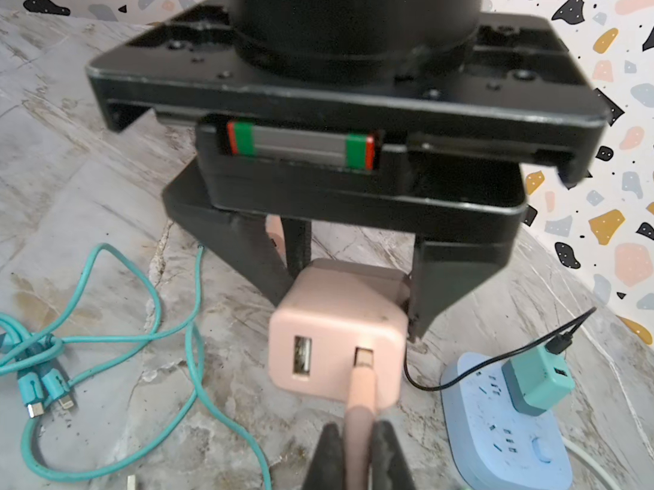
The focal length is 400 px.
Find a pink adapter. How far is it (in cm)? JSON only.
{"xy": [337, 315], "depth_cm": 11.7}
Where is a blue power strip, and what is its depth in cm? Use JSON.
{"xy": [508, 452], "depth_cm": 29.9}
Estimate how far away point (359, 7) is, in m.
0.068
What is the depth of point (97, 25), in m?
0.493
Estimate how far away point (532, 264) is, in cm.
58.2
